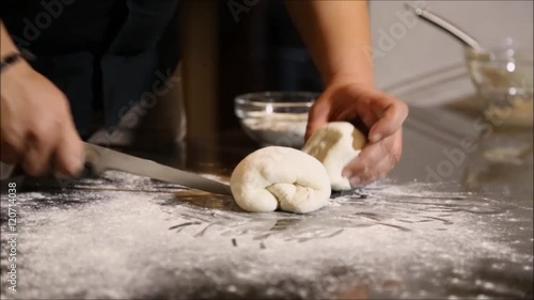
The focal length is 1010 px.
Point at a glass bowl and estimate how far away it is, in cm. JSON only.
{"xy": [275, 116], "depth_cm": 150.5}
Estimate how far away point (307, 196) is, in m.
1.15
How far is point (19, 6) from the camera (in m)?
1.40
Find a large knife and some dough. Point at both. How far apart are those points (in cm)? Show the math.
Large knife: at (147, 169), depth ~ 119.9 cm
Dough: at (280, 182), depth ~ 115.5 cm
Gap across the image ~ 15.7 cm
Depth gap = 119.9 - 115.5 = 4.4 cm
Straight-line distance = sqrt(gap across the image**2 + depth gap**2) = sqrt(15.7**2 + 4.4**2) = 16.3 cm
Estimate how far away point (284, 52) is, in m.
1.79
